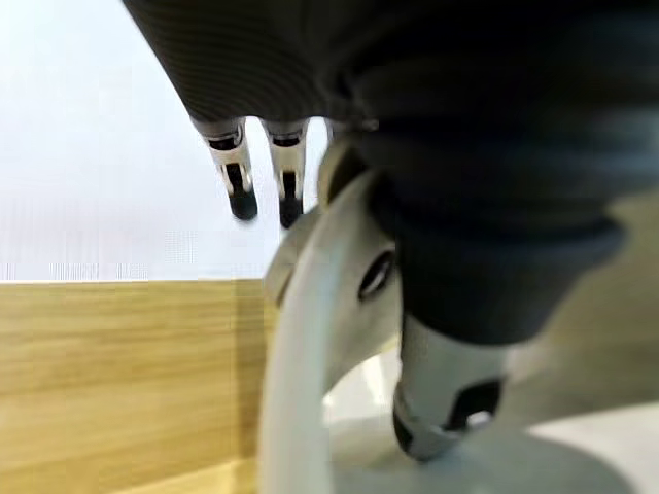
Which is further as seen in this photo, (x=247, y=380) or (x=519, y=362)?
(x=519, y=362)

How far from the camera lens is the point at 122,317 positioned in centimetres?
10.1

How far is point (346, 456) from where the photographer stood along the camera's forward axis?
12.3 cm

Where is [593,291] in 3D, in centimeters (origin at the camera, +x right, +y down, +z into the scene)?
(10.2, 1.0, 12.6)

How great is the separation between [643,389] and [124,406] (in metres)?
0.18

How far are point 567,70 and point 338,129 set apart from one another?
0.05 m

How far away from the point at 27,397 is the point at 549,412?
0.604 ft

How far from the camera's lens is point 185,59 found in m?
0.06

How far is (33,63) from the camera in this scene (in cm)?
14.2

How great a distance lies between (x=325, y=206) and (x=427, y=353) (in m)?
0.04

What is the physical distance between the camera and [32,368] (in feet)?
0.29

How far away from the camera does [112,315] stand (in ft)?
0.33

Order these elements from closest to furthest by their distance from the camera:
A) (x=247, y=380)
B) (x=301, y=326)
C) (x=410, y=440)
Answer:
1. (x=301, y=326)
2. (x=410, y=440)
3. (x=247, y=380)

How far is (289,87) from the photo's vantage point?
6.8 cm

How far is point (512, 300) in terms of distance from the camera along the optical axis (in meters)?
0.06

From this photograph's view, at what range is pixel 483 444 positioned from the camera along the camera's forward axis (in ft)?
0.41

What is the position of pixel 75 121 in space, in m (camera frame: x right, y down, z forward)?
(-0.120, -0.067, 0.146)

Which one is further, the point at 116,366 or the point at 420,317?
the point at 116,366

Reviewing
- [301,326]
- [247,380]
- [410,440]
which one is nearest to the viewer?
[301,326]

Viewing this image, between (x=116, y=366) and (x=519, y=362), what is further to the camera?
(x=519, y=362)

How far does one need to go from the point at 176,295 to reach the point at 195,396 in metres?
0.04

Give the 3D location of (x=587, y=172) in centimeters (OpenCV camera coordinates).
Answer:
(3.5, -1.3, 4.4)

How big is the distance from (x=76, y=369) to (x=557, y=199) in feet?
0.42
